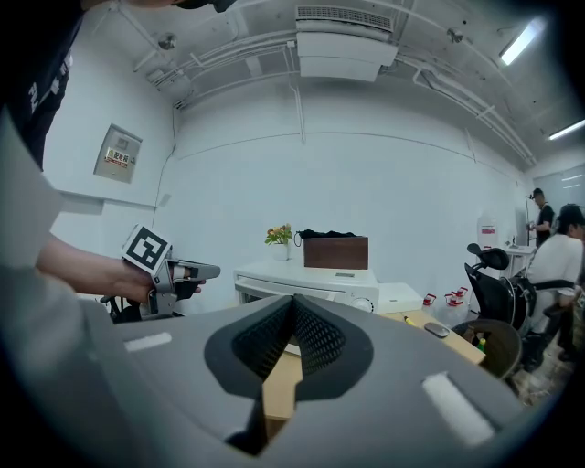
Which is closest to the camera between the spot at pixel [181, 233] and the oven at pixel [311, 280]?
oven at pixel [311, 280]

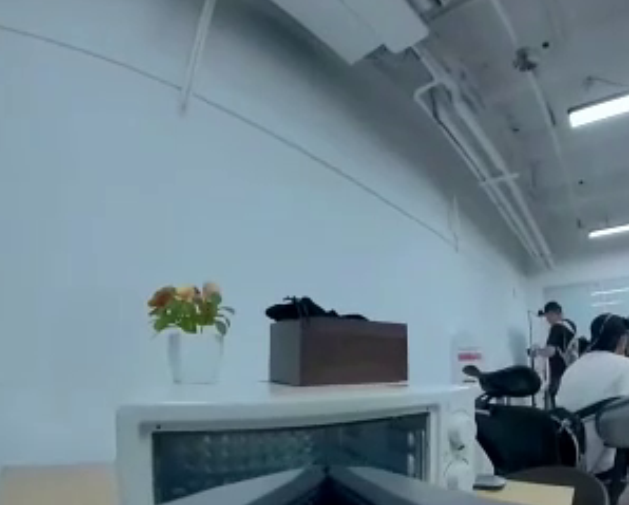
Which is closest to the camera between the spot at pixel [96, 440] and the oven at pixel [288, 444]?
oven at pixel [288, 444]

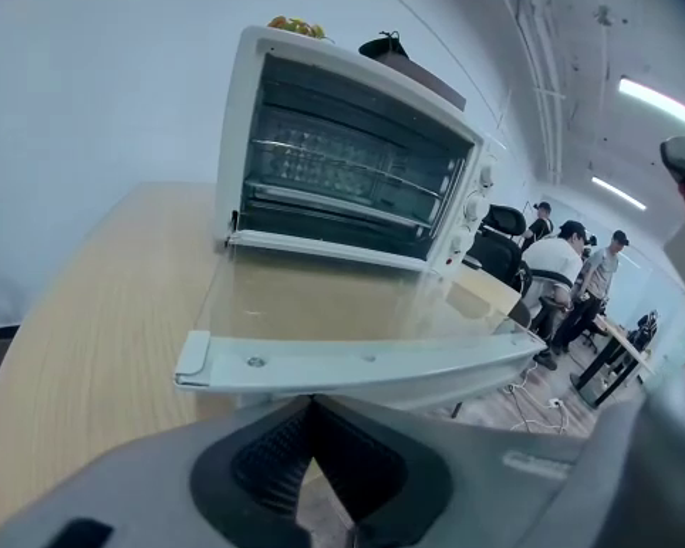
Which is closest to the camera between the spot at pixel [215, 111] and the spot at pixel [365, 104]?
spot at pixel [365, 104]

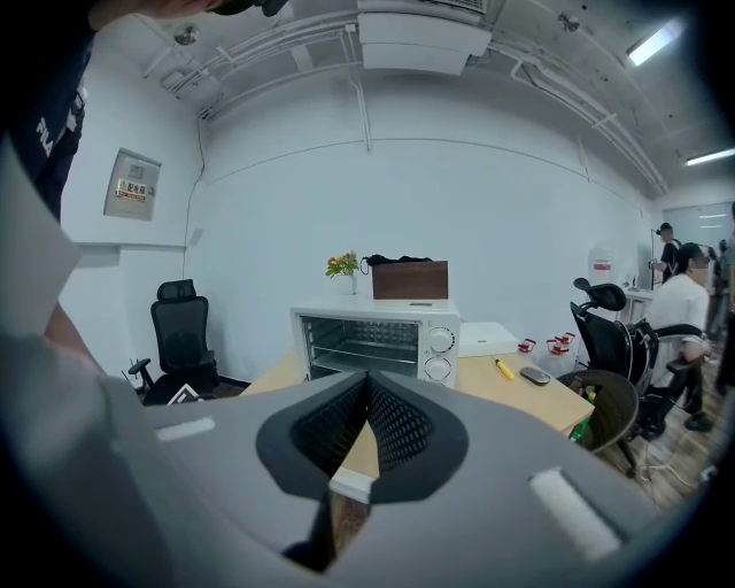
Which is closest to the camera between the oven at pixel [376, 337] and the spot at pixel [380, 204]?
oven at pixel [376, 337]

